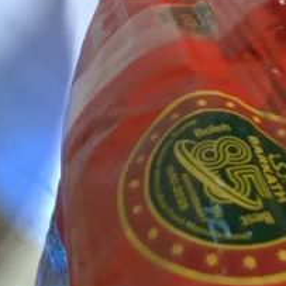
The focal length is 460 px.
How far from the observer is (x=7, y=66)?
176 mm

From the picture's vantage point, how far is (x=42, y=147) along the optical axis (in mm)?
201

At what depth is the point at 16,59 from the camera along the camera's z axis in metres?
0.175

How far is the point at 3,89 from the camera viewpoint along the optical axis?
0.594ft

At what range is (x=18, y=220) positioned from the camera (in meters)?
0.225
